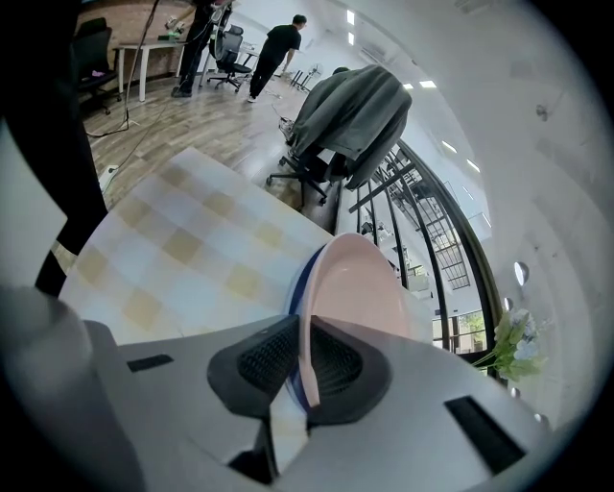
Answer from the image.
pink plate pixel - x=360, y=289
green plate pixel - Not in this picture.
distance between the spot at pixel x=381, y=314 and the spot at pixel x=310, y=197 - 1425 millimetres.
